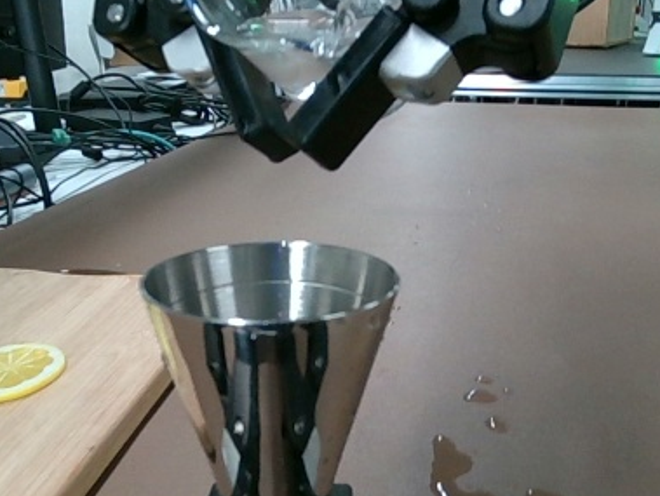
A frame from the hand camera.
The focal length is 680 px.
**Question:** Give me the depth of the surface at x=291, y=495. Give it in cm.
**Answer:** 11.7

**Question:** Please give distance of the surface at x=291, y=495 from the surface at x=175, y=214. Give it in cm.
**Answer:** 61.0

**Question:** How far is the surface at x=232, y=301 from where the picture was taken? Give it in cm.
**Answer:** 13.9

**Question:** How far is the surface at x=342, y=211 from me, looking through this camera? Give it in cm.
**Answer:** 70.7

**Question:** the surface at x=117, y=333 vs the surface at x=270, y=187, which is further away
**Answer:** surface at x=270, y=187

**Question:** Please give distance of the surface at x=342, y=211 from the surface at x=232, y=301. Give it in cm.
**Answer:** 57.1

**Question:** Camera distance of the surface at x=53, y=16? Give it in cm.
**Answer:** 108.3

